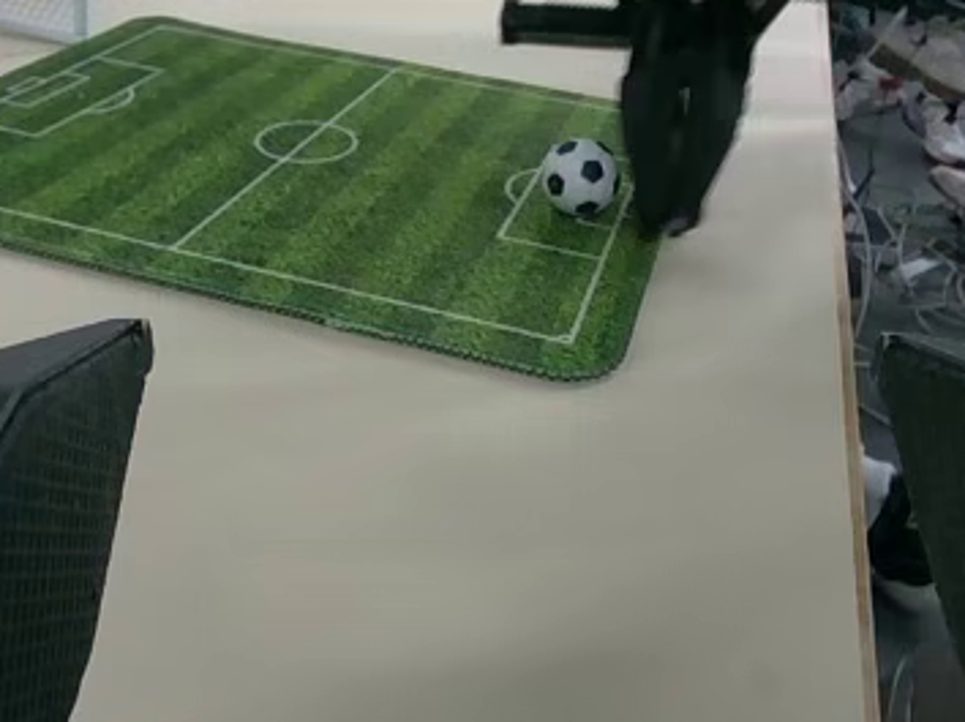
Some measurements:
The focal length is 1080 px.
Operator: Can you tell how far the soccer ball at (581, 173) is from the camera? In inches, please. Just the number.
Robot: 12.4
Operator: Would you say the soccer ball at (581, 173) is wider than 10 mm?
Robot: Yes.
